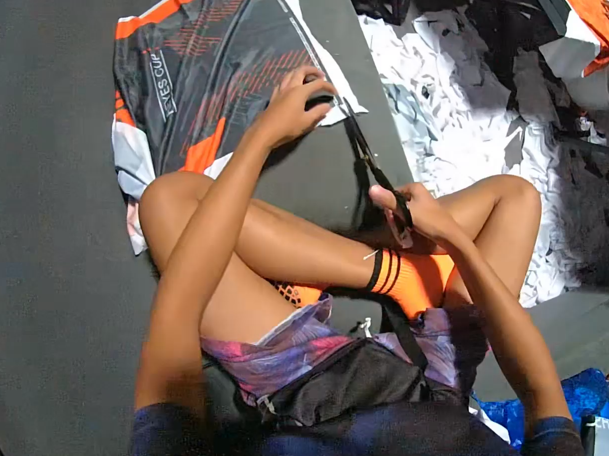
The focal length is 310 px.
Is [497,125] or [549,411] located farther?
[497,125]

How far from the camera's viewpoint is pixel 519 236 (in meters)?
0.402

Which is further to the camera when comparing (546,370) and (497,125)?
(497,125)

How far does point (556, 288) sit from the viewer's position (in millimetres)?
750

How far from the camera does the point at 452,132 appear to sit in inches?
31.37

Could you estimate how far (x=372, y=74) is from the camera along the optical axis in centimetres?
49.1

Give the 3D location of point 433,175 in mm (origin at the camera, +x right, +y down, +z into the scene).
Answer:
(349, -150, 778)

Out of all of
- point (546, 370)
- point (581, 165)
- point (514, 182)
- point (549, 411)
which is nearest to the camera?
point (549, 411)

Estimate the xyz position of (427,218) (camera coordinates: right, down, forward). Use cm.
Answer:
(15.1, -1.3, 35.8)

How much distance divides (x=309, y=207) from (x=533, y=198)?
14.85 inches

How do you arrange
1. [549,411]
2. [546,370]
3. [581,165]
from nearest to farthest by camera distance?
1. [549,411]
2. [546,370]
3. [581,165]

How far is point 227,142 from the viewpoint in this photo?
0.483m

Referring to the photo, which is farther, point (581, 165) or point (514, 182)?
point (581, 165)

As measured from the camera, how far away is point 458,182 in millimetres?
770

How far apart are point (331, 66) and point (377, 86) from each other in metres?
0.089

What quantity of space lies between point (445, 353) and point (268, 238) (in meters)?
0.306

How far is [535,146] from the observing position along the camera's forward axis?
79.3 cm

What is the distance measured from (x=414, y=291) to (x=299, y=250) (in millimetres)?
184

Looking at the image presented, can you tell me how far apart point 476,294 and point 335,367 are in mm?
213

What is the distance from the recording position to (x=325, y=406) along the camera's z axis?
1.146ft

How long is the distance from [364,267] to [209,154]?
1.004 ft

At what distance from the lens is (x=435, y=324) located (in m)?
0.400

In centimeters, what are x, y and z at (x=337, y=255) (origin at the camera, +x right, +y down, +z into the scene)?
(4.5, 3.8, 41.7)
